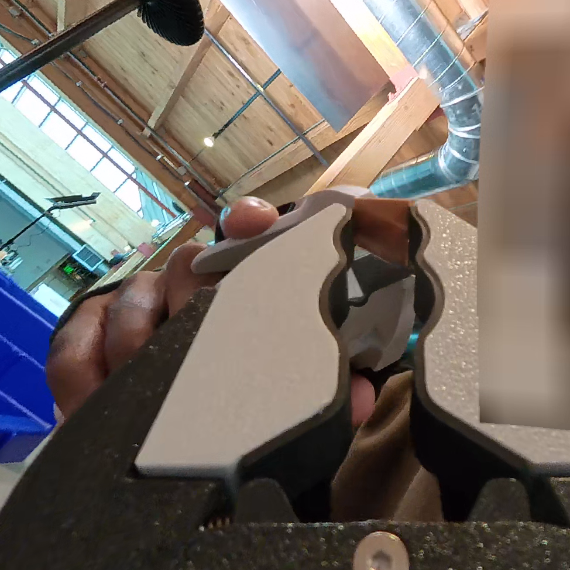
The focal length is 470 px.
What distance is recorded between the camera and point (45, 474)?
0.074 meters

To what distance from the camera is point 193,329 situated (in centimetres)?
9.1

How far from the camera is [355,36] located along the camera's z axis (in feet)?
8.042

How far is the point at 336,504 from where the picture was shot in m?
0.363

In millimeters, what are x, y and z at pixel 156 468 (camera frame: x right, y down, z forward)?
(-15, 24, 71)

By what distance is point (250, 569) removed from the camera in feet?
0.178

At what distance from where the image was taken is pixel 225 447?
0.071 meters

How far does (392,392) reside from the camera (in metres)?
0.373

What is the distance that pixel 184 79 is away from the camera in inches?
190.43

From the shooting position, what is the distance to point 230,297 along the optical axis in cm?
9.7

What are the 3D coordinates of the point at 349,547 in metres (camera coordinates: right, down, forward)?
(0.008, 0.028, 0.054)
